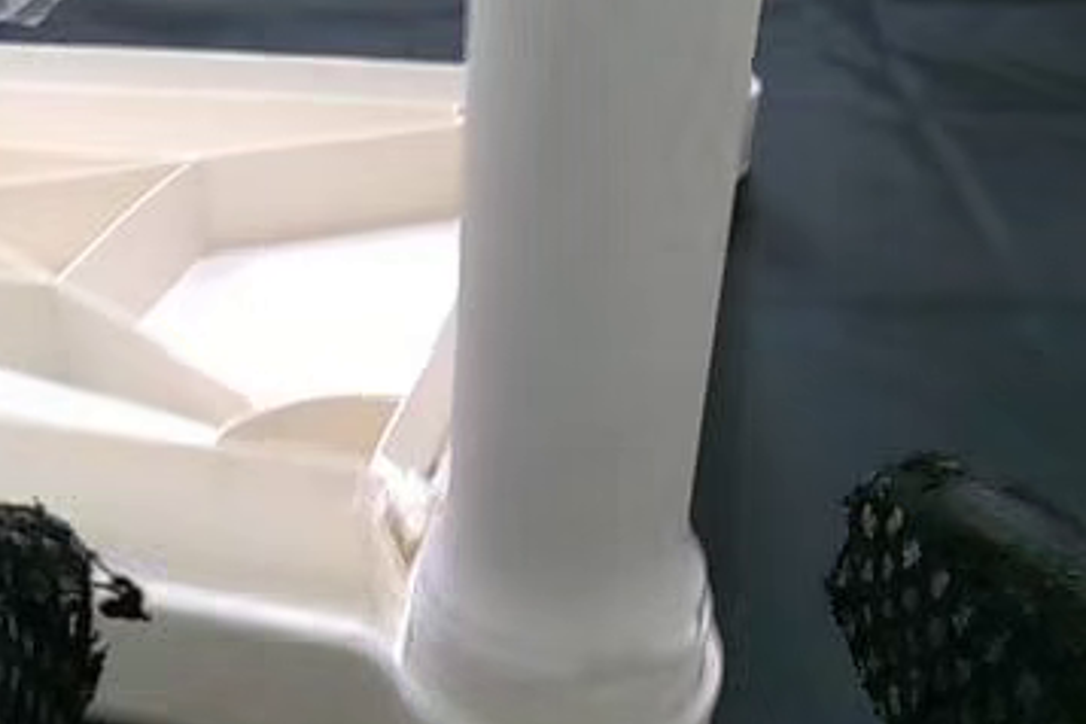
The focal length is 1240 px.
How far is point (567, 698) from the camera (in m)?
0.164
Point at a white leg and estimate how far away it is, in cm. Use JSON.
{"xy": [561, 649], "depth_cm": 16.2}
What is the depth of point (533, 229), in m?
0.137
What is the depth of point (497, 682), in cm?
16.5
